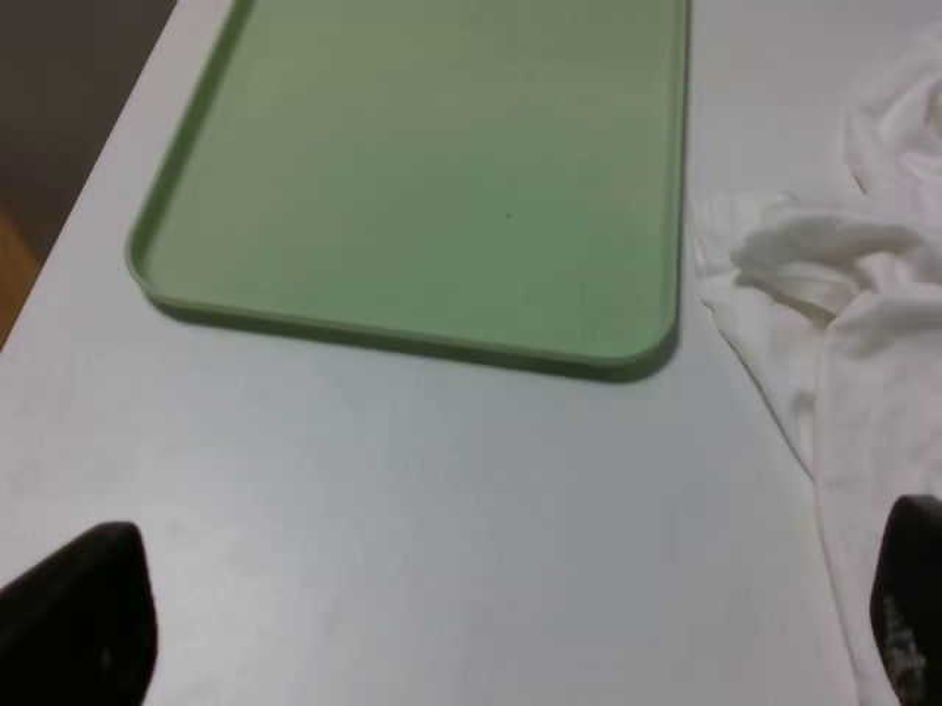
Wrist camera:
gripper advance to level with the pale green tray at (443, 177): 35.0 cm.
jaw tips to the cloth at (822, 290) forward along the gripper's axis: 29.2 cm.
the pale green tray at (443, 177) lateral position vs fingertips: 1.9 cm to the left.
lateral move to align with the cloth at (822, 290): 15.8 cm to the right.
